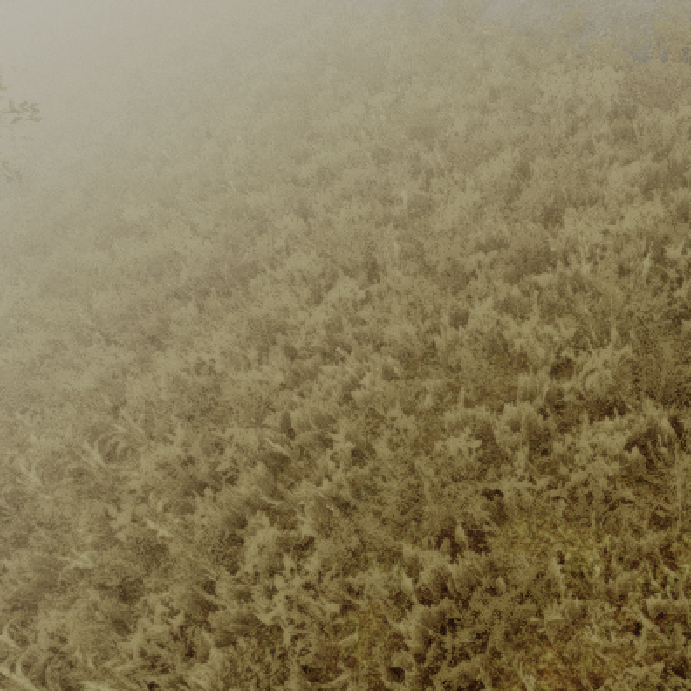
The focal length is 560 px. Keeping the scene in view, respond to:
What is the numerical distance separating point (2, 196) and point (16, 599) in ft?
34.9

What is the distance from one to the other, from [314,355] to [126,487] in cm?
219

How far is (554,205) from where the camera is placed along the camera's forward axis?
20.6 feet

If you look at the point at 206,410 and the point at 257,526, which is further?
the point at 206,410

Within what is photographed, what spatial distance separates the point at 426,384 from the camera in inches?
196

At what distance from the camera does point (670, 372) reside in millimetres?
3978

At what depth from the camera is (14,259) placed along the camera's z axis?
33.8 ft

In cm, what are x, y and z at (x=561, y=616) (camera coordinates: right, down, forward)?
(133, 167, 326)

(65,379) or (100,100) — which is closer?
(65,379)

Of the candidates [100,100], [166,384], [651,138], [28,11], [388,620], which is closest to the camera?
[388,620]

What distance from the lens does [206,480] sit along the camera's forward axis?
5097 millimetres

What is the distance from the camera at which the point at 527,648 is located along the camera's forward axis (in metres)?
3.36

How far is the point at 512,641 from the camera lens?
3358mm

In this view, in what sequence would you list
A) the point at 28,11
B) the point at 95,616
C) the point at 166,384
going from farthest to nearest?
the point at 28,11 > the point at 166,384 > the point at 95,616

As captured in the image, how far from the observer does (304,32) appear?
13236mm

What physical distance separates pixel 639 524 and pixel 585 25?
798 centimetres

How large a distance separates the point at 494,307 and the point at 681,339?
166 centimetres

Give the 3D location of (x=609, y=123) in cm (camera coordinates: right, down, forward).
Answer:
(351, -293, 710)

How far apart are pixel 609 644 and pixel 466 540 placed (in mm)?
1064

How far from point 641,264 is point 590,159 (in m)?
2.03

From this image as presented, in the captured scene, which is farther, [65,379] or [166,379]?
[65,379]

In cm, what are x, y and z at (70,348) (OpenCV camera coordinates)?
(-336, 5, 736)

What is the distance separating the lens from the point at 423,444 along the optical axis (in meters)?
4.75
